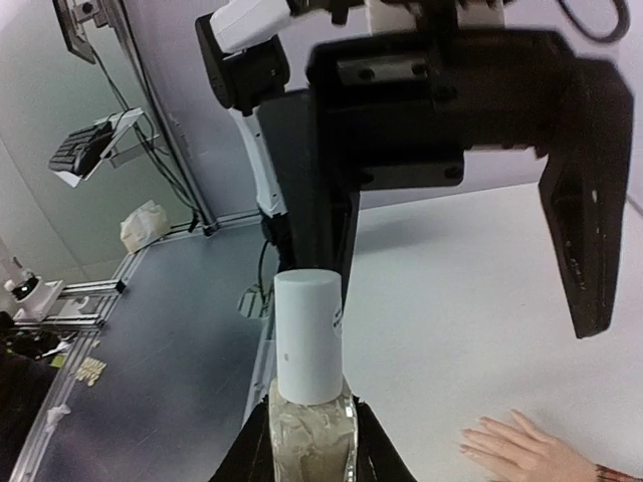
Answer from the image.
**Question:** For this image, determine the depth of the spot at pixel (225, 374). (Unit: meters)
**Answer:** 0.51 meters

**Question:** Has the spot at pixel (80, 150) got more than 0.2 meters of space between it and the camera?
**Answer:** yes

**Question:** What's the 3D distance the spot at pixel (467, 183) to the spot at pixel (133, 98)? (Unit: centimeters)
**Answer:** 83 centimeters

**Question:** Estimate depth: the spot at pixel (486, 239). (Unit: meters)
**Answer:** 0.60 meters

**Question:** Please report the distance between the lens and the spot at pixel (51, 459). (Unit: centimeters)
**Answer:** 42 centimeters

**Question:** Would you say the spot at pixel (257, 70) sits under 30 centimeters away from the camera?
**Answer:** no

